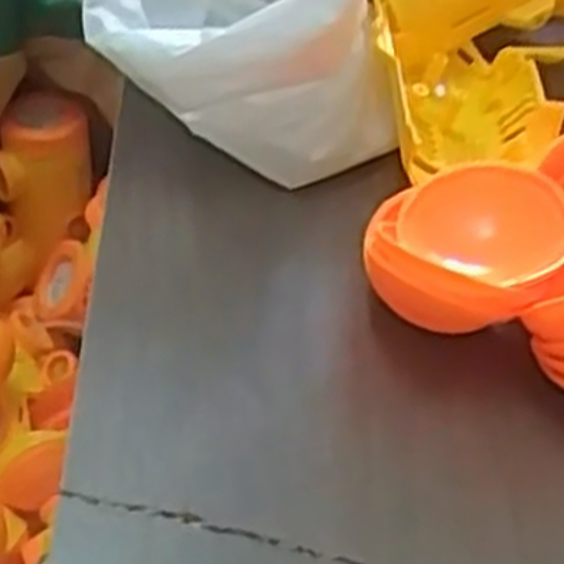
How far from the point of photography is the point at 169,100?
1.347ft

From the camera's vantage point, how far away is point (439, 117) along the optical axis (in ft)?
1.491

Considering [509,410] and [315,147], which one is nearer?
[509,410]

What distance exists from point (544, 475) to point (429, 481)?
0.119 feet

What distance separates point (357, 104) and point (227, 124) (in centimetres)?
5.0

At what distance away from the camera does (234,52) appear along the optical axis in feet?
1.323

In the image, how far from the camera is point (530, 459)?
364 mm

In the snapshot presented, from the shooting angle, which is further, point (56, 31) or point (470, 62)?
point (56, 31)

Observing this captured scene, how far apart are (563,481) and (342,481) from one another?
0.068 m

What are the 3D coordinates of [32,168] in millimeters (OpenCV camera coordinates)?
(-158, -73, 715)

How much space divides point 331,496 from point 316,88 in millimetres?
154

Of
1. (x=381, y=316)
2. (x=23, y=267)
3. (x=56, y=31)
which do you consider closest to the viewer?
(x=381, y=316)

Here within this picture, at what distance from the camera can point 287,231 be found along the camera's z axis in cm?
42.0

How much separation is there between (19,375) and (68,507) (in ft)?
1.152

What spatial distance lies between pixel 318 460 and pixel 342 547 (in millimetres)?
30

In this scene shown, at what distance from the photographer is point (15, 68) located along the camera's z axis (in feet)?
2.226

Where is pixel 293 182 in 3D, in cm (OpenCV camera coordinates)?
(0.4, -3.7, 43.2)

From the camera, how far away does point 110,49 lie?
1.326ft

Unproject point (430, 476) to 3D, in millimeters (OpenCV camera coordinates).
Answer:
(46, 60, 354)

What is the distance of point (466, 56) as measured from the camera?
18.94 inches

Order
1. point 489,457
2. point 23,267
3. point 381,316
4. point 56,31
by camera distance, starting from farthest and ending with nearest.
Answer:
point 23,267, point 56,31, point 381,316, point 489,457

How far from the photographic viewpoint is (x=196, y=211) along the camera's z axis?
0.420 metres

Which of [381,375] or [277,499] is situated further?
[381,375]
